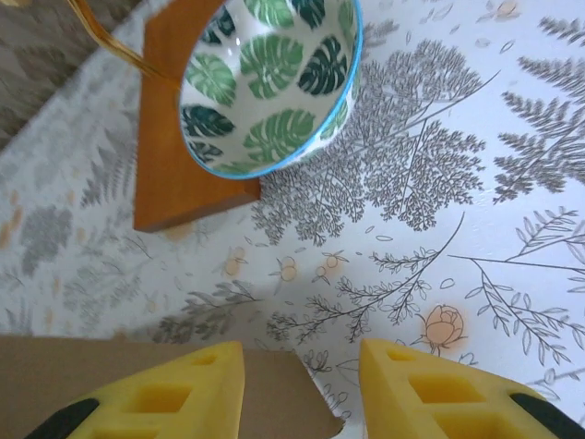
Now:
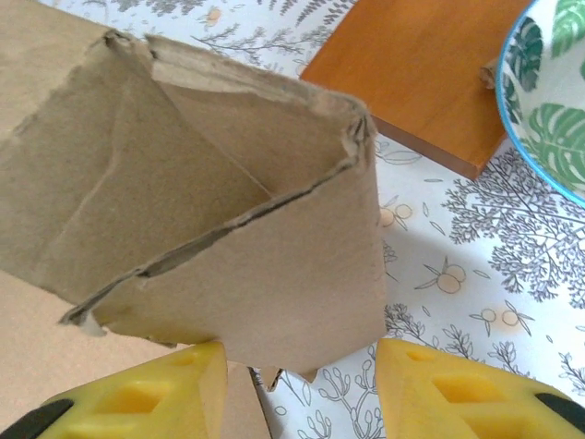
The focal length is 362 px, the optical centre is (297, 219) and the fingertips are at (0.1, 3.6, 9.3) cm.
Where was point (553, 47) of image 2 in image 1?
[222, 102]
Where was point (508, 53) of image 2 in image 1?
[186, 130]
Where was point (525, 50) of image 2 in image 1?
[198, 119]
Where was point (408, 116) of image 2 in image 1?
[195, 198]
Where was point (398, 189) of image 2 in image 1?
[228, 241]
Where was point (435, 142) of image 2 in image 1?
[216, 199]
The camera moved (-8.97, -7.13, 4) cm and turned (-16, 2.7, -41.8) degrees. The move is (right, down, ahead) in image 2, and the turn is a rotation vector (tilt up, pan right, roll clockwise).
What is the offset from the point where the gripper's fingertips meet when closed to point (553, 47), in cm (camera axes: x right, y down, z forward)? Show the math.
In image 1: (222, 102)
Lens distortion: small
Corrected for the turn = (222, 102) rotated by (16, -2.7, 41.8) degrees = (345, -48)
Parallax in x = 345 - 553 = -208 px
Pixels from centre = 345 - 297 = 48 px
Depth = (focal length * move right - pixels from centre * move ahead) / parallax = (362 * (-8.97) - 48 * 4) / (-208) = (-3247.14 - 192) / (-208) = -3439.14 / (-208) = 16.5 cm
Right of the camera: about 11.9 cm
Down from the camera: about -8.0 cm
Offset = (right, down, depth) - fingertips = (11.9, -8.0, 16.5) - (0.1, 3.6, 9.3) = (11.8, -11.6, 7.2) cm
Between the fingers? no
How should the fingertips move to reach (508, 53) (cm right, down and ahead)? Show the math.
In image 1: (186, 130)
Lens distortion: small
Corrected for the turn = (186, 130) rotated by (16, -2.7, 41.8) degrees = (292, -51)
Parallax in x = 292 - 508 = -216 px
Pixels from centre = 292 - 297 = -5 px
Depth = (focal length * move right - pixels from centre * move ahead) / parallax = (362 * (-8.97) - (-5) * 4) / (-216) = (-3247.14 - (-20)) / (-216) = -3227.14 / (-216) = 14.9 cm
Right of the camera: about 8.8 cm
Down from the camera: about -7.0 cm
Offset = (right, down, depth) - fingertips = (8.8, -7.0, 14.9) - (0.1, 3.6, 9.3) = (8.7, -10.6, 5.6) cm
Between the fingers? no
